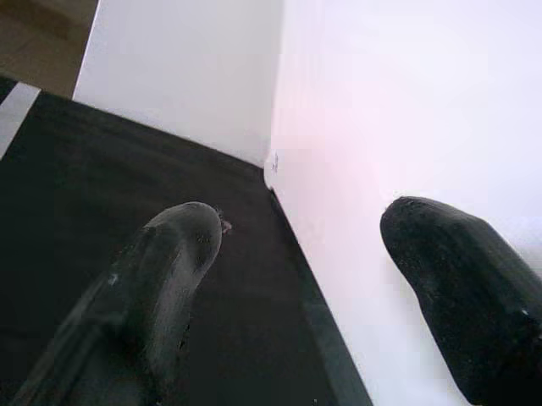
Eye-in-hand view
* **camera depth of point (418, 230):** 0.083m
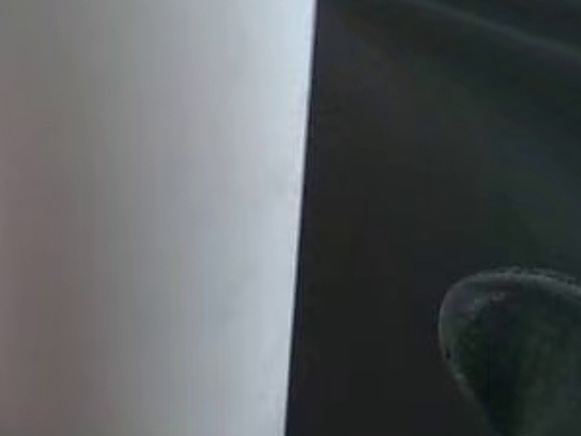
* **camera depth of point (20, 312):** 0.060m
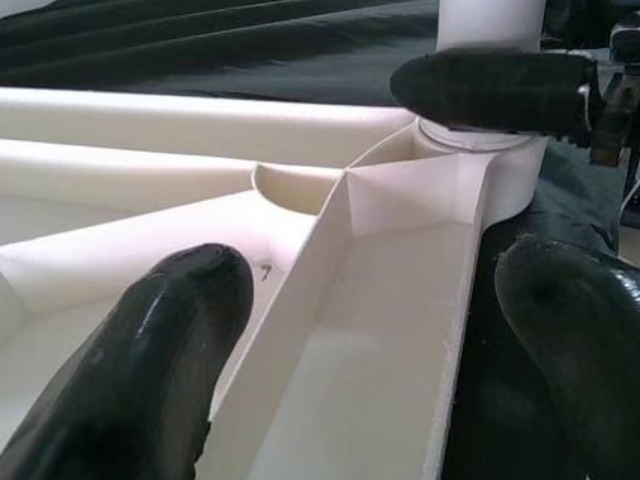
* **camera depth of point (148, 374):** 0.062m
